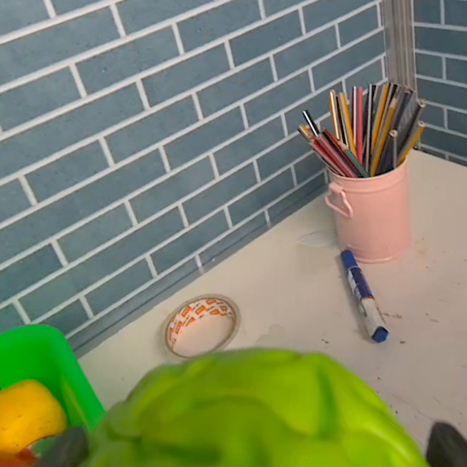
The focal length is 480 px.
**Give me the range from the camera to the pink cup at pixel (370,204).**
0.544 meters

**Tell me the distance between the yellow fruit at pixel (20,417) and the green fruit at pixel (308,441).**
0.446 meters

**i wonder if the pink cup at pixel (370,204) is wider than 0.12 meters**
no

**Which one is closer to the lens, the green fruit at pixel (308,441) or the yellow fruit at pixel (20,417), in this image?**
the green fruit

